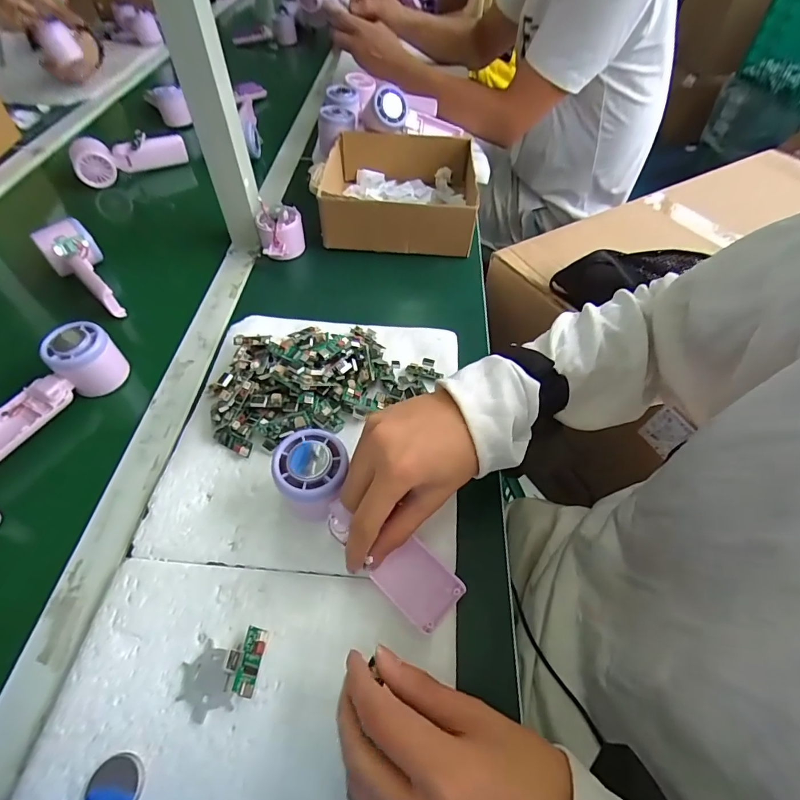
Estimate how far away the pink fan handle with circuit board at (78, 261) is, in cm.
51.6
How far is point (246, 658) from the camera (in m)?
0.278
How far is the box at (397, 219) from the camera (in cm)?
63.4
